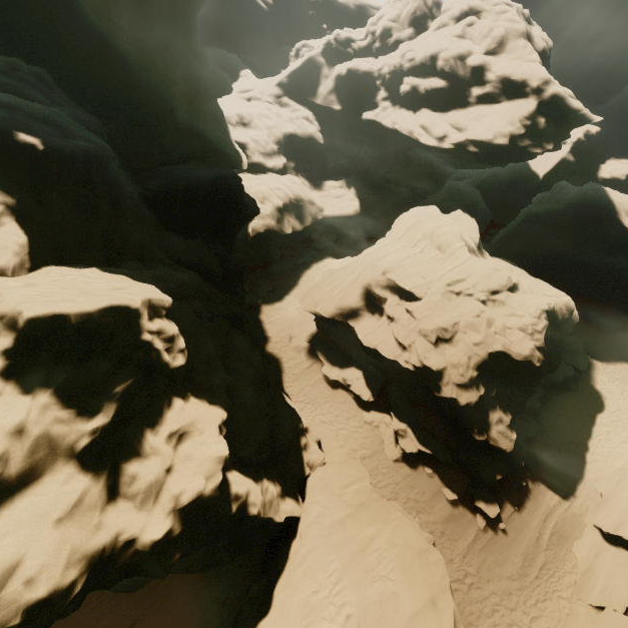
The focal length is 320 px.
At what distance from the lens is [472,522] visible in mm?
15189

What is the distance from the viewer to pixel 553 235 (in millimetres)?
33905

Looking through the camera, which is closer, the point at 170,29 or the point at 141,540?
the point at 141,540

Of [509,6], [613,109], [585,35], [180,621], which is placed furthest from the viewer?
[585,35]

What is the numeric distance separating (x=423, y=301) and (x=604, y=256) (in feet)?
75.5

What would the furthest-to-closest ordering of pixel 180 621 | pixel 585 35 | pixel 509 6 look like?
pixel 585 35, pixel 509 6, pixel 180 621

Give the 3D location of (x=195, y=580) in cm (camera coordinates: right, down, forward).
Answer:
(-465, 1050, 1269)

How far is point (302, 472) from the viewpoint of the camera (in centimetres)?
1317

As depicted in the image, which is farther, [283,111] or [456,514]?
[283,111]

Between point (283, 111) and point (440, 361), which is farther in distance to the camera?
point (283, 111)

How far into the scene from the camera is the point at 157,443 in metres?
8.43

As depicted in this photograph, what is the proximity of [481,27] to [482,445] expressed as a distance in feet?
140

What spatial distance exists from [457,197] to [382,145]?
47.7 feet

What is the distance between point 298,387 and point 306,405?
1.42m

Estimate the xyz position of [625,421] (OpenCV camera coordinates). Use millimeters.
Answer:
(19004, 6536, 19402)

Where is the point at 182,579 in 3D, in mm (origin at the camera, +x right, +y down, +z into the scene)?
(-5246, 10623, 12888)

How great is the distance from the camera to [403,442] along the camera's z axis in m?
17.1

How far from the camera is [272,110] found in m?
40.7

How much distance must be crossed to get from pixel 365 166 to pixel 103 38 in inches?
1179

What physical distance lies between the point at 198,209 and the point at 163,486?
15.6m

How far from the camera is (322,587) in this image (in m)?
8.96

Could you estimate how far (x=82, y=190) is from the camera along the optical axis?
1230cm

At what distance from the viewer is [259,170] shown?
35651 mm
